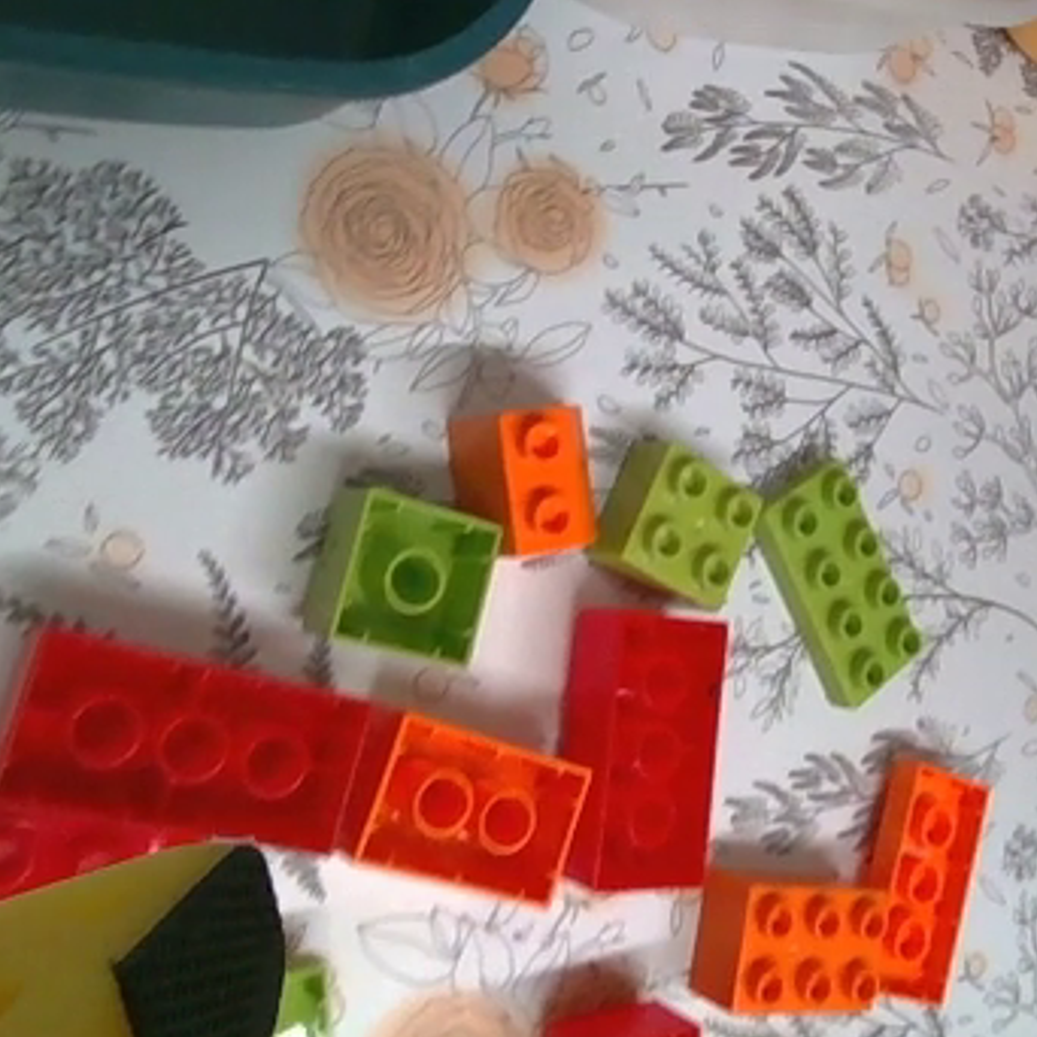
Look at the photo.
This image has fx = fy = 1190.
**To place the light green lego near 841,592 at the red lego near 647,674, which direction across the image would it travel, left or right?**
left

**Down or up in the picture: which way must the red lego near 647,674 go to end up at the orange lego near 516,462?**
up

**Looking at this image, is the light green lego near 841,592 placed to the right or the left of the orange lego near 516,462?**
right

